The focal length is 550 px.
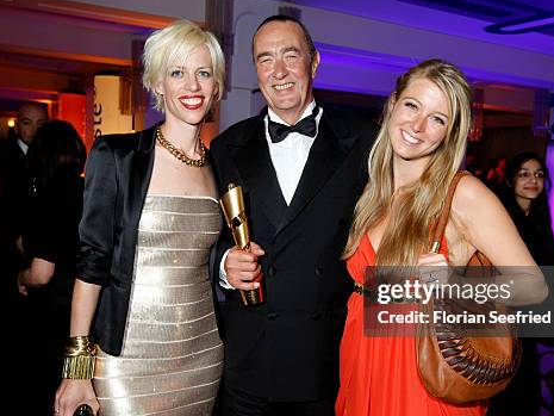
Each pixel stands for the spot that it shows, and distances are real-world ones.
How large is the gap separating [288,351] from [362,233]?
0.54 m

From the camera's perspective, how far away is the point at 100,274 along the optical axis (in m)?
1.92

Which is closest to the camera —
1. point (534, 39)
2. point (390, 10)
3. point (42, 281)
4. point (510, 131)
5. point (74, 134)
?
point (42, 281)

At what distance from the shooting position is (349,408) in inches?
80.4

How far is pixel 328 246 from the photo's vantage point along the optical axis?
214 centimetres

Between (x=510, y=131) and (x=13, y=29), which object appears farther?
(x=510, y=131)

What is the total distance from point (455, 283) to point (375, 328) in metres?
0.33

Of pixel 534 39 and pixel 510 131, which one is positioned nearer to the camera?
pixel 534 39

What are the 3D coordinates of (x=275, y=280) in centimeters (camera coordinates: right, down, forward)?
(0, 28, 212)

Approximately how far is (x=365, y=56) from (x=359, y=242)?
23.1 feet

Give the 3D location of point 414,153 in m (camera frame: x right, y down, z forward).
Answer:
(0.51, -0.20, 2.01)

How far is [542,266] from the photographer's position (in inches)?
153

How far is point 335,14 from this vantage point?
766 cm

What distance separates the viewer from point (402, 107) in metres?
2.04

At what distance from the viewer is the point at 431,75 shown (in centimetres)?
197

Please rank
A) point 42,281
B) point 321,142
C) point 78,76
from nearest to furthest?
point 321,142 < point 42,281 < point 78,76

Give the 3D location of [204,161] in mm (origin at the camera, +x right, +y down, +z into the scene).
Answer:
(-283, -181, 2156)

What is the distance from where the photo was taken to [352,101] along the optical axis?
577 inches

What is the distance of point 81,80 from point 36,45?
4691 mm

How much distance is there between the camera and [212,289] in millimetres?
2147

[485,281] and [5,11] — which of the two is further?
[5,11]

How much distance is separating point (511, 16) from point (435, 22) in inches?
40.7

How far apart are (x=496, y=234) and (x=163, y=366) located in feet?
4.12
